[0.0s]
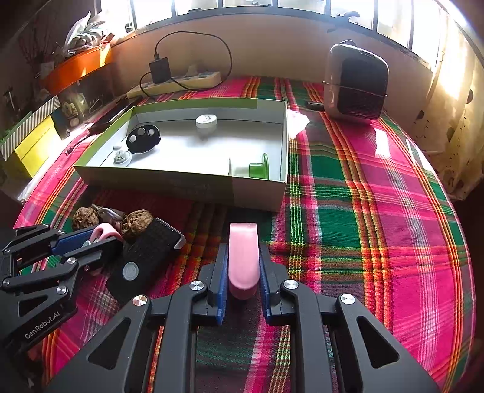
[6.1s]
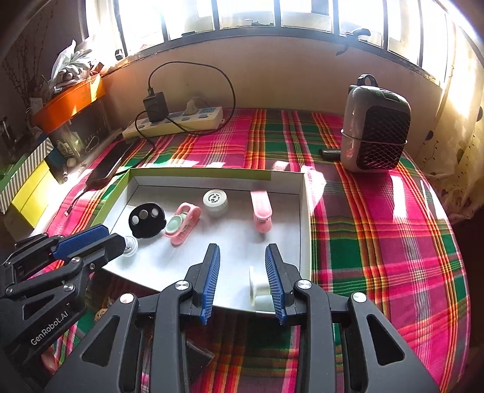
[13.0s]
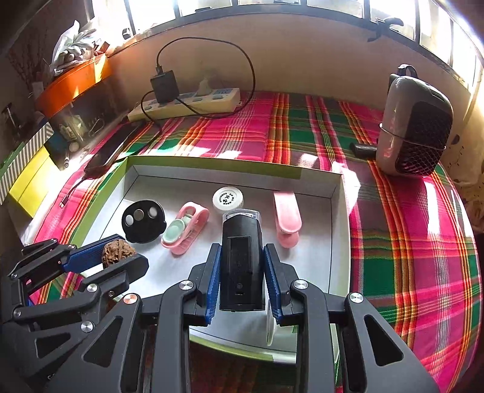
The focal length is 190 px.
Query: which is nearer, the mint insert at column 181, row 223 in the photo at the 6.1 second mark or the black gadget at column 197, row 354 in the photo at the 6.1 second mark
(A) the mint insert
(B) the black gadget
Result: B
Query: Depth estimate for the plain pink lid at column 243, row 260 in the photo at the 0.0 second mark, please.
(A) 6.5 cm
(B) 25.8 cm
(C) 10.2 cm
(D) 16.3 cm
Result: C
